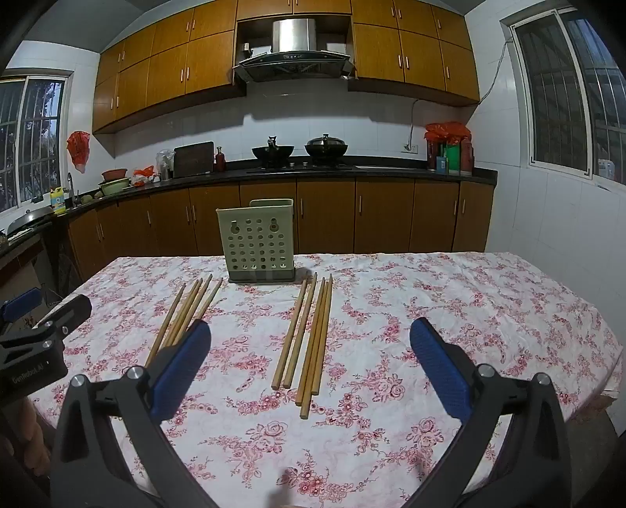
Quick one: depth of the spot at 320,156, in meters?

1.61

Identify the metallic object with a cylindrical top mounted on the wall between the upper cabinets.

It is a range hood.

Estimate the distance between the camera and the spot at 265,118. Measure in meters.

1.78

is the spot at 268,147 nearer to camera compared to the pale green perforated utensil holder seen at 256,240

no

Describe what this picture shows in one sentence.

Robot grippers with blue pads reach over a table with a floral cloth, holding wooden sticks and a pale green perforated container, in a kitchen with brown cabinets.

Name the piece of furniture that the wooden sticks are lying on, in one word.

Table

